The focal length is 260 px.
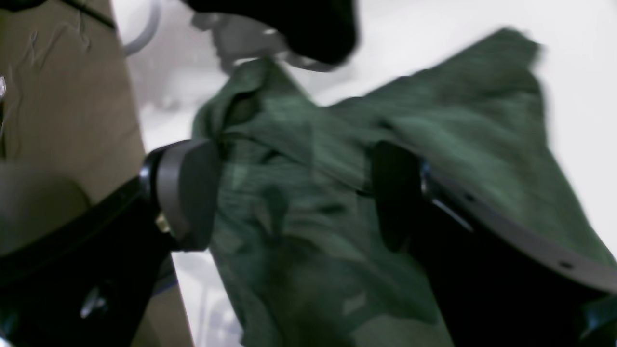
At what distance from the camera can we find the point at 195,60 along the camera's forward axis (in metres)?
0.200

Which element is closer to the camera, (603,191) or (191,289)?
(603,191)

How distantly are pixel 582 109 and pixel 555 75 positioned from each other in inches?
0.94

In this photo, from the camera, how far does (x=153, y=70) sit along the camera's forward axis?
0.209 meters

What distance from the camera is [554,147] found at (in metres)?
0.148

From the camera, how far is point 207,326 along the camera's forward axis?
0.684 ft

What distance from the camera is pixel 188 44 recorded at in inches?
7.90

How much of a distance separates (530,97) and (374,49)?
92mm

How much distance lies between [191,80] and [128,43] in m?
0.067

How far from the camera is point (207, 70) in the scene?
198 millimetres

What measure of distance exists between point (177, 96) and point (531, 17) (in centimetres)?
24.0

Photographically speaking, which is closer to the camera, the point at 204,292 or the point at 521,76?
the point at 521,76

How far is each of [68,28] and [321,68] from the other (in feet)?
5.107

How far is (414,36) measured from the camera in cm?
16.5

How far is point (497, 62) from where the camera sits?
14.8 cm

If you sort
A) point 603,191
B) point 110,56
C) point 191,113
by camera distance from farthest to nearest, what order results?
point 110,56 → point 191,113 → point 603,191

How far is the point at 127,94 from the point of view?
1.100 metres

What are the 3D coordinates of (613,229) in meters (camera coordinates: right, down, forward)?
(0.168, 0.030, 0.142)

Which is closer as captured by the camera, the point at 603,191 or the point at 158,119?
the point at 603,191

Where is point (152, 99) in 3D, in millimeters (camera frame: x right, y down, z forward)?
(-124, -59, 211)

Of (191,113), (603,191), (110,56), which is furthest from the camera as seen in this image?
(110,56)

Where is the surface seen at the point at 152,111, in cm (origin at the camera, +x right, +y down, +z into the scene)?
(-12.5, -5.0, 21.1)

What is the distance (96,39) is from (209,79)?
1.337 m
